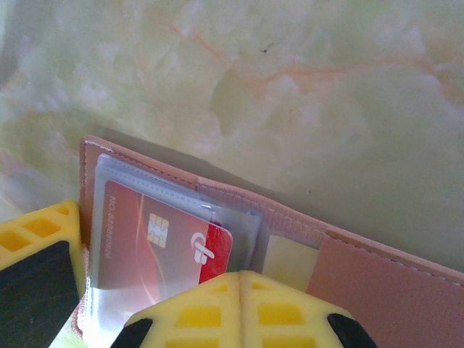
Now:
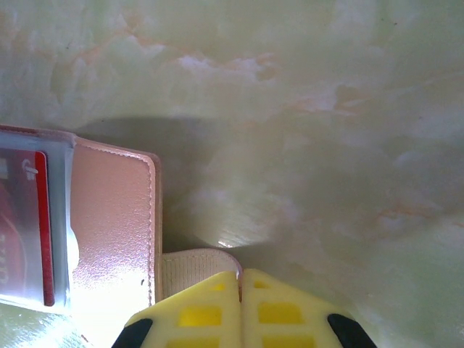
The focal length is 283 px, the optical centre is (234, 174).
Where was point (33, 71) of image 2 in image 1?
[180, 67]
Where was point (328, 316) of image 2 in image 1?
on the gripper
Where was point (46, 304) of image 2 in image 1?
out of view
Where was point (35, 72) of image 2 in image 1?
[182, 70]
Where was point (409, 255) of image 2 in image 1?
out of view
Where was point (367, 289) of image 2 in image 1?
out of view
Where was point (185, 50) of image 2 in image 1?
out of view
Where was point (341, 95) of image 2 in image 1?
out of view
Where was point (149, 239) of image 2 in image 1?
out of view
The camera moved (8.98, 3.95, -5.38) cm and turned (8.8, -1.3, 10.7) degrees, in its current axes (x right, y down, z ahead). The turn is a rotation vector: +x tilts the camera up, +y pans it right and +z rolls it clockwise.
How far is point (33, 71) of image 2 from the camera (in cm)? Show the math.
In image 1: (180, 67)
Lens distortion: small
Corrected for the turn = (180, 67) rotated by (-8.8, 1.3, -10.7) degrees = (175, 125)
Disparity in x = 175 − 33 = 142 px
Pixels from centre = 175 − 234 = -59 px
Depth = (focal length × move right − pixels from centre × move ahead) / disparity = (283 × 8.98 − (-59) × (-5.38)) / 142 = (2541.34 − 317.42) / 142 = 2223.92 / 142 = 15.7 cm
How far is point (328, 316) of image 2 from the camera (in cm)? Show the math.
In image 1: it moves with the camera, so can't triangulate
Estimated depth ≈ 6.2 cm
